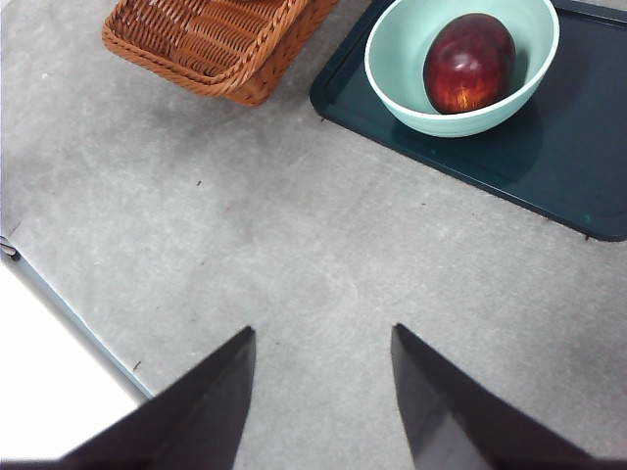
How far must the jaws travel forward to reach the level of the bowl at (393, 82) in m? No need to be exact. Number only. 0.24
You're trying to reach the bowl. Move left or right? right
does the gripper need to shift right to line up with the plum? Yes.
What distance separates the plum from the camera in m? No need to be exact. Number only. 0.28
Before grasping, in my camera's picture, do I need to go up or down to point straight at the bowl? up
